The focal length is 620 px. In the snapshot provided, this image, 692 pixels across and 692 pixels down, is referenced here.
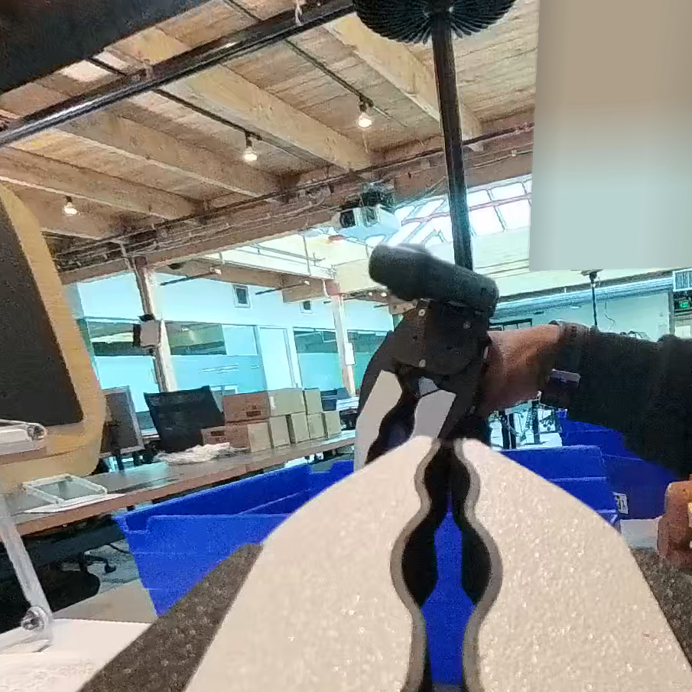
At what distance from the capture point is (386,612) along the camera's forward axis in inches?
2.99

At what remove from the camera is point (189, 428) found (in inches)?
126.49

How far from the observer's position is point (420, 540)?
0.095 meters

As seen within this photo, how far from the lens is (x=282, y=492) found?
0.554m

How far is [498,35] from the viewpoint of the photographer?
5135 millimetres

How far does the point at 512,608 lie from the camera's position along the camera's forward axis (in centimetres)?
7.4

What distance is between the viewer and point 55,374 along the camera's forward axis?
553mm

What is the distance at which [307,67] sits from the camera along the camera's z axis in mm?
5486

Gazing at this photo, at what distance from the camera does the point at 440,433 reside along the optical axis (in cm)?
43.1
